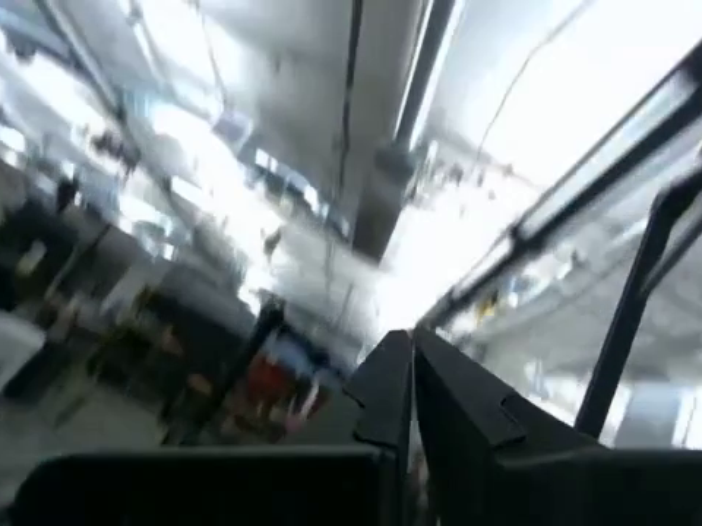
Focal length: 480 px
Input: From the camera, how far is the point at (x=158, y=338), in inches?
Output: 164.3 inches, roughly.
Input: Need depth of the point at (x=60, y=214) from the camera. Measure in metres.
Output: That's 4.029 metres.
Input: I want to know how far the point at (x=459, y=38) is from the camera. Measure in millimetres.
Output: The depth is 1259 millimetres.
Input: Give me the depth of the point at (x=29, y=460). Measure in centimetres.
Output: 307.0 centimetres.
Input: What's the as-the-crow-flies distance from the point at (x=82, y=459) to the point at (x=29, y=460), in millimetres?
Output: Roughly 3860 millimetres.
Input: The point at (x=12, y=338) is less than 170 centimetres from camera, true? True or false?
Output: False.
